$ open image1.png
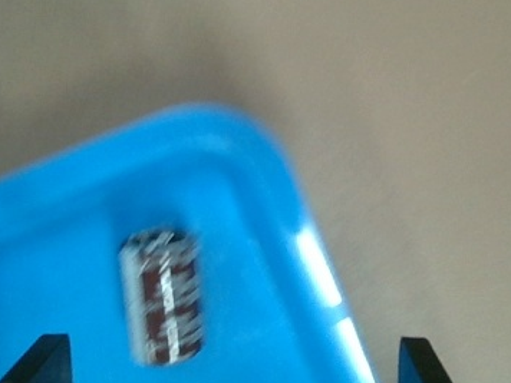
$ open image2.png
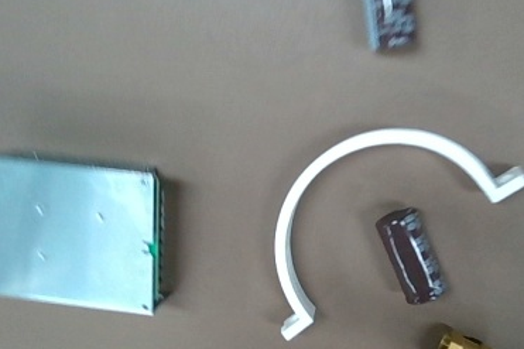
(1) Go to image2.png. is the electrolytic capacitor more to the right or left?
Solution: Right
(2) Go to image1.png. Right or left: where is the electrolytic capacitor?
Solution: Left
